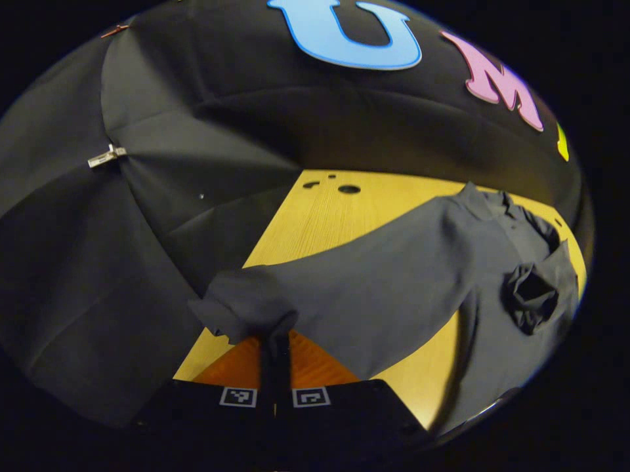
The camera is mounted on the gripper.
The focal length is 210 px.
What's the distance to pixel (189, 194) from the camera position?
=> 45.8 centimetres
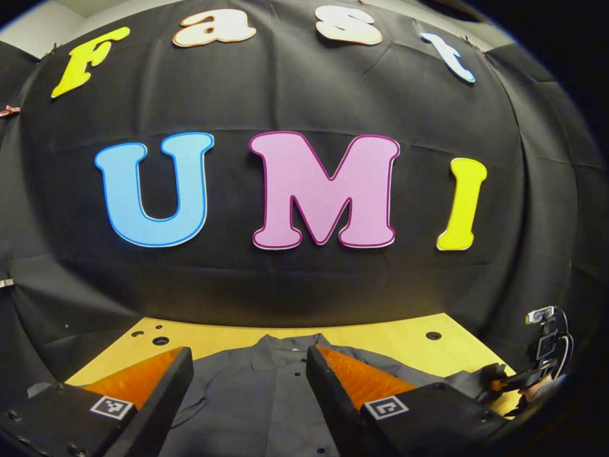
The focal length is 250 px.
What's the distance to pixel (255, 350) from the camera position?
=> 55.4 centimetres
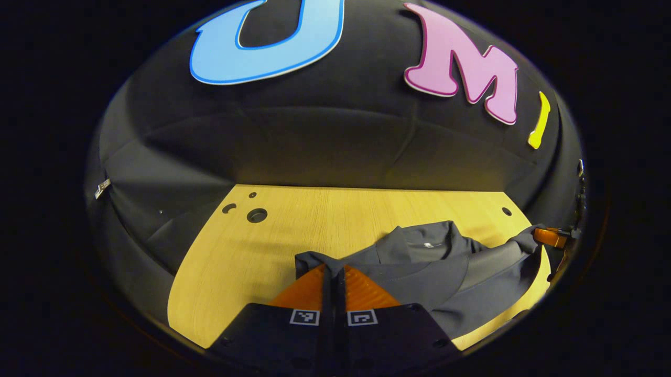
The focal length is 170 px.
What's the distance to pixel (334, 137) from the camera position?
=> 31.4 centimetres
